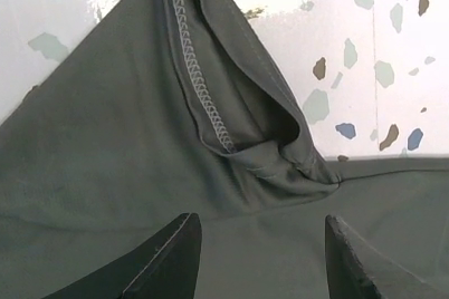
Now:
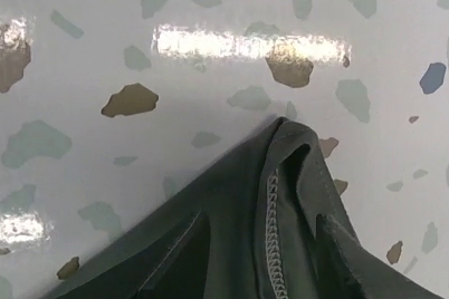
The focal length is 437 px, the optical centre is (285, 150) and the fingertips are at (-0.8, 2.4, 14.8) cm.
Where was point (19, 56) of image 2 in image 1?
out of view
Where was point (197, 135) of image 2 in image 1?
out of view
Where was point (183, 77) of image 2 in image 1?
out of view
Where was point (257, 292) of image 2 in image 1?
[187, 105]
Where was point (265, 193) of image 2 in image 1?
[173, 14]
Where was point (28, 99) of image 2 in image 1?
out of view
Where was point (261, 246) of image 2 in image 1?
[182, 63]
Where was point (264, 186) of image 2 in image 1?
[170, 7]
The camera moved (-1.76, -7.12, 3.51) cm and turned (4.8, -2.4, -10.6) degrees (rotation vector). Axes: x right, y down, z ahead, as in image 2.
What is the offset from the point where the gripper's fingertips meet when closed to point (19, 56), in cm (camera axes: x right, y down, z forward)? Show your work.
Match in image 1: out of view, so can't triangulate
Estimated depth ≈ 13.9 cm
Right of the camera ≈ -8.6 cm
Down from the camera ≈ -3.1 cm
Offset = (right, down, depth) − fingertips = (-8.6, -3.1, 13.9) − (-0.8, 2.4, 14.8) = (-7.8, -5.5, -0.9) cm
Would the fingertips close on that exact spot? no
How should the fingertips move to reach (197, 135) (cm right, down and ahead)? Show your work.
Match in image 1: out of view, so can't triangulate
Estimated depth ≈ 16.7 cm
Right of the camera = (x − centre x) × depth ÷ focal length = (197 − 285) × 16.7 ÷ 437 = -3.4 cm
Down from the camera = (y − centre y) × depth ÷ focal length = (135 − 150) × 16.7 ÷ 437 = -0.6 cm
Offset = (right, down, depth) − fingertips = (-3.4, -0.6, 16.7) − (-0.8, 2.4, 14.8) = (-2.6, -3.0, 1.9) cm
Would the fingertips close on that exact spot? no
